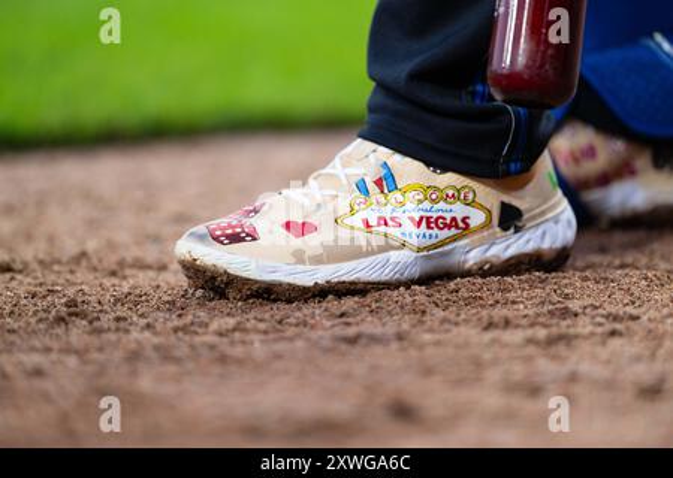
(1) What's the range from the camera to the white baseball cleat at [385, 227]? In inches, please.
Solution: ~44.7 inches
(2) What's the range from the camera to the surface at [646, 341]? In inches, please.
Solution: ~39.2 inches
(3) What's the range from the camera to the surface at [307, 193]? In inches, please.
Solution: ~45.3 inches
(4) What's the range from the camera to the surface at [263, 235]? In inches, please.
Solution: ~44.1 inches
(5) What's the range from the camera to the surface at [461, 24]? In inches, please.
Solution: ~44.8 inches
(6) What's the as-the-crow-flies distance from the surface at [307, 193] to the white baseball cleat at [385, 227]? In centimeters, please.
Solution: ~6.8 centimeters
